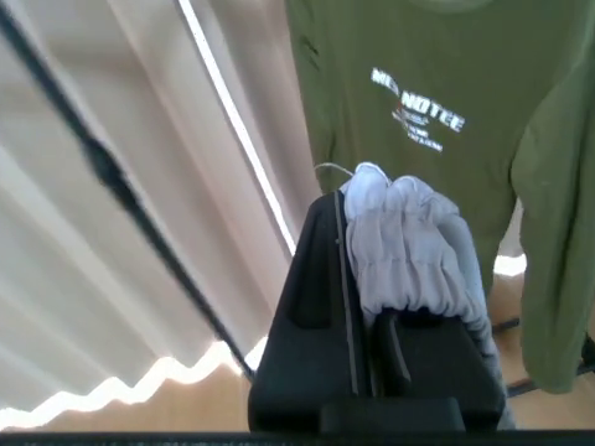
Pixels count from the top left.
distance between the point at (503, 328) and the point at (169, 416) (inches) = 35
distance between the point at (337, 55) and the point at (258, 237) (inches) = 18
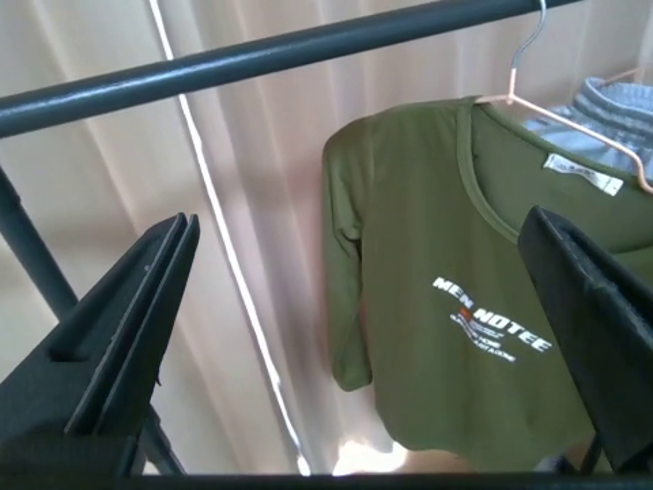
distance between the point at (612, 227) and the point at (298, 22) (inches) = 13
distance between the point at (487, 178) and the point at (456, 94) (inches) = 11
